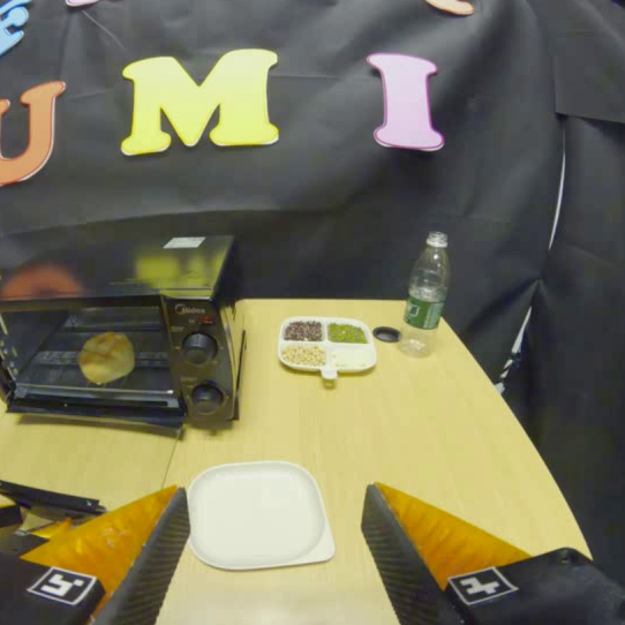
Prompt: To set a cup down as far from the plastic bottle at (433, 265) as possible, which side of the image should it go on, right or left?
Response: Left.

Prompt: If the photo were flipped vertically, which side would the plastic bottle at (433, 265) be on, right or left?
Response: Right.

